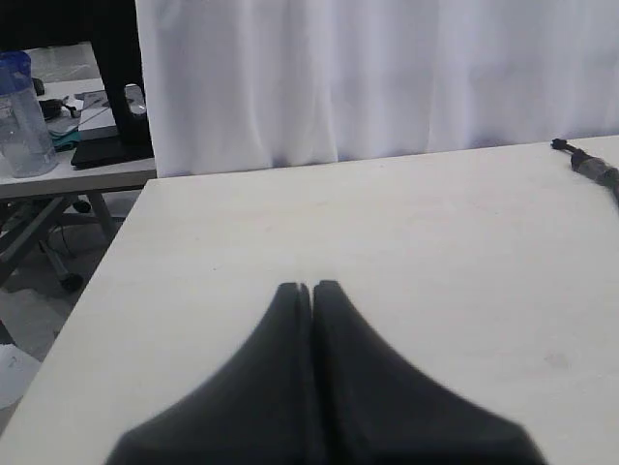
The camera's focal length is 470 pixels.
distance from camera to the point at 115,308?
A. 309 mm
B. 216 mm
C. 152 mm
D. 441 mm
D
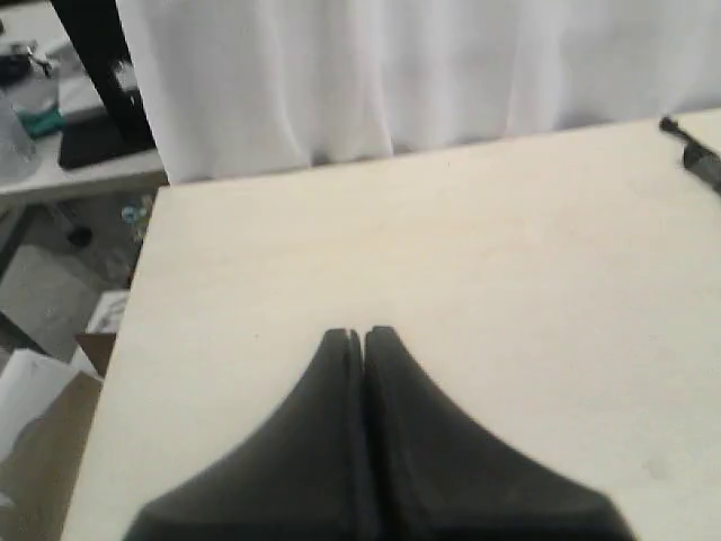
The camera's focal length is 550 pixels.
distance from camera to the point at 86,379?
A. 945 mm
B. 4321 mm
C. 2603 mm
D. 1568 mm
A
